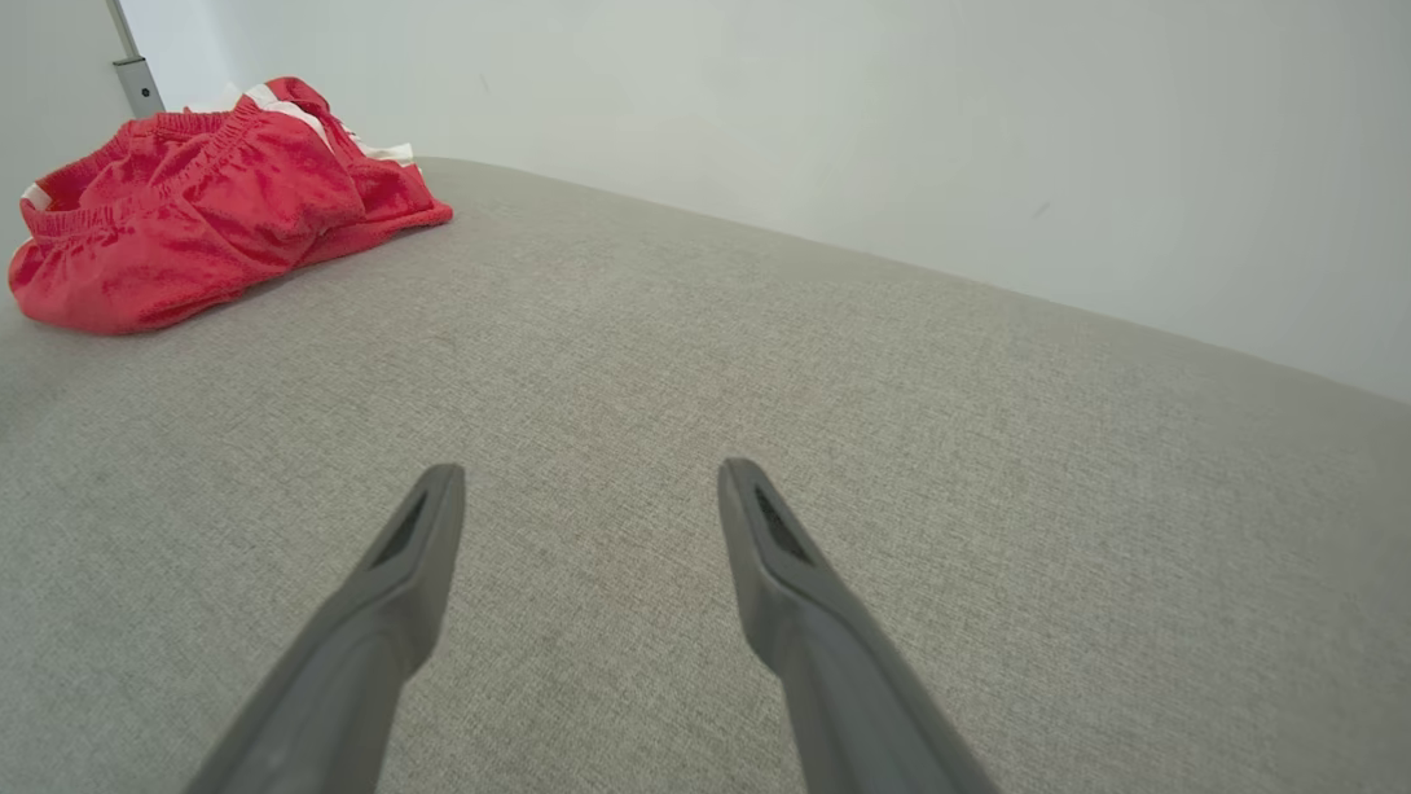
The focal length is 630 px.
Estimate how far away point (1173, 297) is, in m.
0.463
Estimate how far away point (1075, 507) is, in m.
0.217
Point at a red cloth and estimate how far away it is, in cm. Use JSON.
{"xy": [215, 200], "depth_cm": 33.1}
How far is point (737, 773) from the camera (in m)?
0.163
